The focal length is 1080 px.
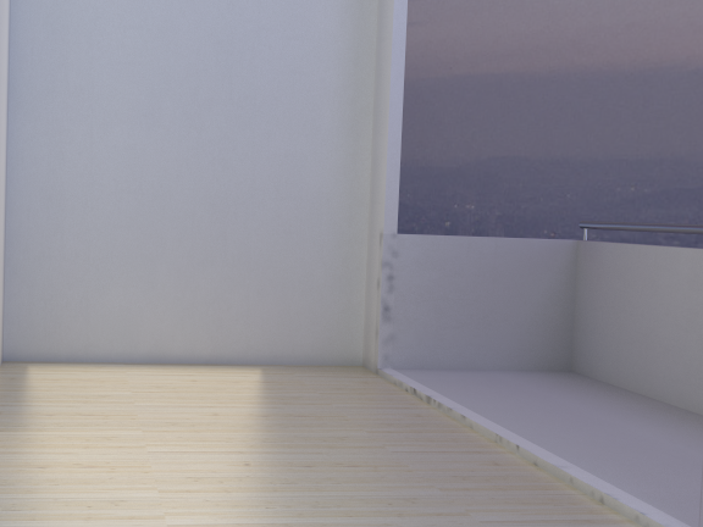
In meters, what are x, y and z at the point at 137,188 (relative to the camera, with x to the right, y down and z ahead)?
(-1.18, -0.41, 5.91)

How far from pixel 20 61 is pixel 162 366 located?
1.82 meters

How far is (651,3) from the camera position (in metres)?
8.56

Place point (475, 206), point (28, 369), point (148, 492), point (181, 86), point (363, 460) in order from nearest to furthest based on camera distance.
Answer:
point (148, 492) < point (363, 460) < point (28, 369) < point (181, 86) < point (475, 206)

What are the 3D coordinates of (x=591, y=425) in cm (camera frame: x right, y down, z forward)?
(99, 67, 458)

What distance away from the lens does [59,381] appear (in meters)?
5.21

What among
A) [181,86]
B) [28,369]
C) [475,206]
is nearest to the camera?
[28,369]

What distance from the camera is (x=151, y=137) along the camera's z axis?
19.4ft

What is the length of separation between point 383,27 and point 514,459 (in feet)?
9.55

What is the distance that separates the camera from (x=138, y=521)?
294 centimetres

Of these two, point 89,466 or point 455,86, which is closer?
point 89,466

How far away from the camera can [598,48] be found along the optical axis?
347 inches

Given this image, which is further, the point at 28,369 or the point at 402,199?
the point at 402,199

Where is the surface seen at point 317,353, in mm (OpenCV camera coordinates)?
(-195, 516, 6214)

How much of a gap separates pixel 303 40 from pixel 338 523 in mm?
3654

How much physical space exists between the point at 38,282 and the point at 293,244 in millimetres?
1437

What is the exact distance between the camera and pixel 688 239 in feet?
27.6

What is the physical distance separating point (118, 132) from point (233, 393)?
1695mm

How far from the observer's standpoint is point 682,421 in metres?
4.77

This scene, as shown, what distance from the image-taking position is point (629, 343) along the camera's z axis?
5.61 m

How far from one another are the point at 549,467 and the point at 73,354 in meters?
3.04

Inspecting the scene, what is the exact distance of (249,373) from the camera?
18.9 ft

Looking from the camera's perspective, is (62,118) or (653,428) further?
(62,118)
